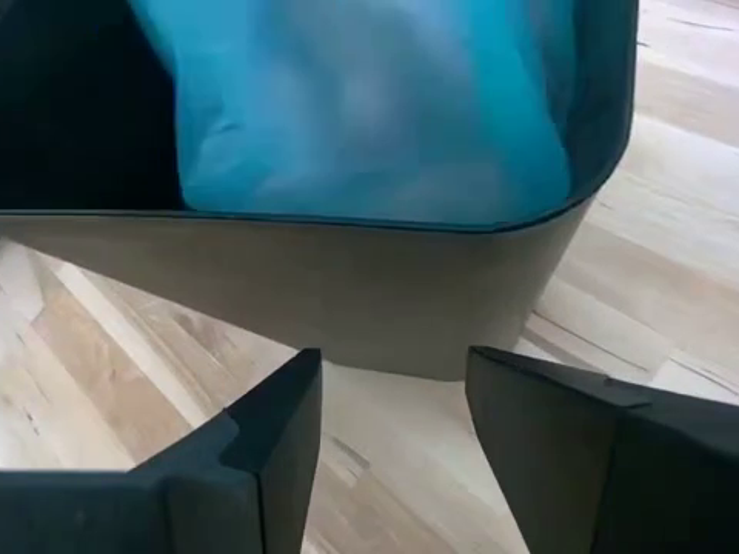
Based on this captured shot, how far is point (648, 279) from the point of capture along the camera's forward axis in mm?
302

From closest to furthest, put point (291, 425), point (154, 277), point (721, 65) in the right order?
point (291, 425), point (154, 277), point (721, 65)

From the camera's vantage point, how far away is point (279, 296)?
155mm

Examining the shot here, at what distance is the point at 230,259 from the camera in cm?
12.4

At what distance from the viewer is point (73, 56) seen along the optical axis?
19.0cm

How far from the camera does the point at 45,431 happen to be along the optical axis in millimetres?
371

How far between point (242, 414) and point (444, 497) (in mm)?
241

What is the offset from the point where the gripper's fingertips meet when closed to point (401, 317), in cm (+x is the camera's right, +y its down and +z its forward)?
(0.4, -0.7, 4.6)

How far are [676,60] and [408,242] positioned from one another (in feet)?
1.20

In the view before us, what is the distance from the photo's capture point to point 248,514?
2.40 inches

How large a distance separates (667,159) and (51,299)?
1.623ft

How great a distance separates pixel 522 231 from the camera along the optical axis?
86 millimetres

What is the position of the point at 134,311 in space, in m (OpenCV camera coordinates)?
(-0.192, 0.028, 0.396)

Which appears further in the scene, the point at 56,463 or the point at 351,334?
the point at 56,463

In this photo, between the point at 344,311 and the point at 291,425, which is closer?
the point at 291,425

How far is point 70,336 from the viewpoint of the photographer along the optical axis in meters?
0.40

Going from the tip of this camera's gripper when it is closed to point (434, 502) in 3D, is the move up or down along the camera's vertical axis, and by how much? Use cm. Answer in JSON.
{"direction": "down", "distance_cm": 10.9}

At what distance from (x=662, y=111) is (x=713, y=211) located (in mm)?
81

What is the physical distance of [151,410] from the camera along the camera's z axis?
0.35 metres

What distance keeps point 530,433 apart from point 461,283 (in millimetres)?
43

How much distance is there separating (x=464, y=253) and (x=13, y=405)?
0.44m

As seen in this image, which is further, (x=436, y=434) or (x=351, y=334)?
(x=436, y=434)

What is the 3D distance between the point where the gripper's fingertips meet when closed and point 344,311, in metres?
0.05

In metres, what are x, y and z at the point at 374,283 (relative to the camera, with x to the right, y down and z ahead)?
(0.001, 0.002, 0.124)

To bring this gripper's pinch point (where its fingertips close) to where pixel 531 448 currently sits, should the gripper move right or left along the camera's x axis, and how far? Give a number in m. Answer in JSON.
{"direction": "right", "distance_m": 0.019}

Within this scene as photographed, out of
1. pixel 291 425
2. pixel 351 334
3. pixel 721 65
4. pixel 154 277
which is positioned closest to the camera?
pixel 291 425

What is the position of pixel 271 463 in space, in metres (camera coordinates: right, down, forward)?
(-0.013, 0.026, 0.067)
